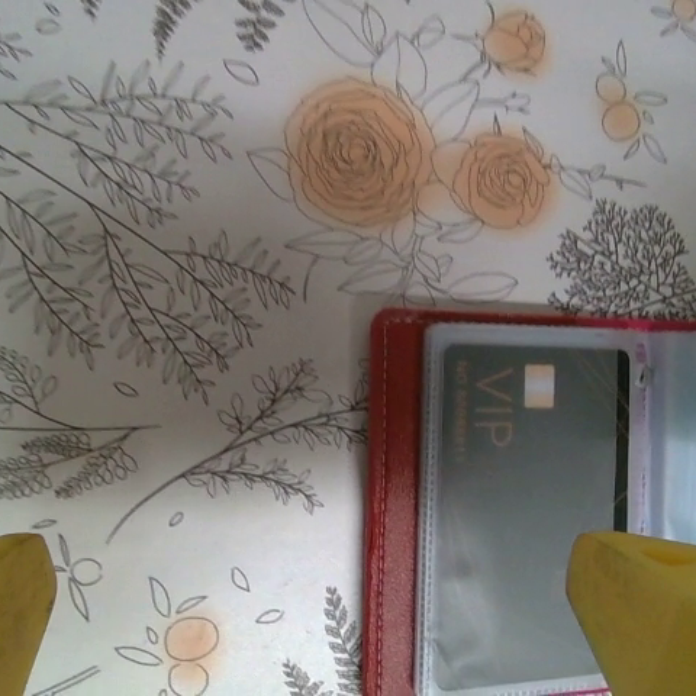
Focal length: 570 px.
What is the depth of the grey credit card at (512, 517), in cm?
15.7
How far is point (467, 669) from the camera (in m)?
0.15
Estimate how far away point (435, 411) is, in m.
0.15
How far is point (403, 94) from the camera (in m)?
0.15
